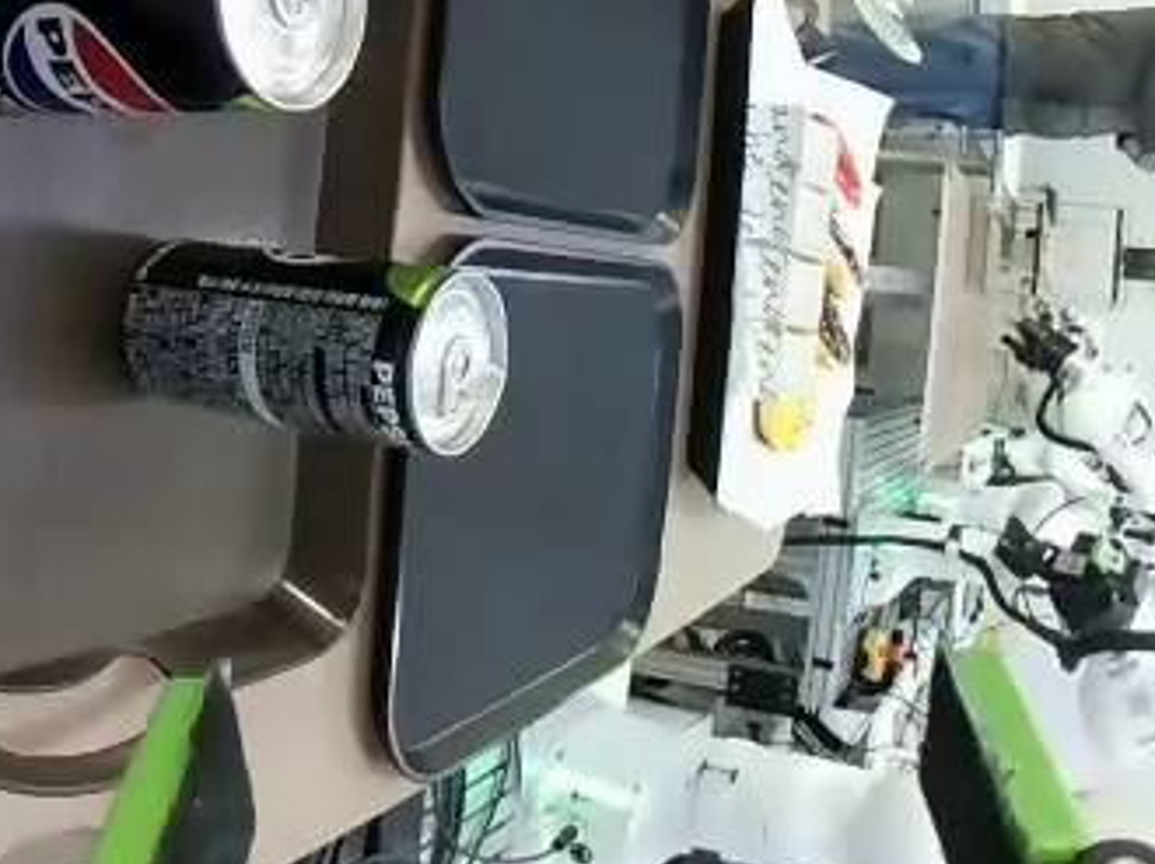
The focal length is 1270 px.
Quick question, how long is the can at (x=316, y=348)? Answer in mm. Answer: 118 mm.
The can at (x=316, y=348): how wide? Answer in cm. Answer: 4.9 cm.
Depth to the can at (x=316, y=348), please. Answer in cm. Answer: 34.1 cm.
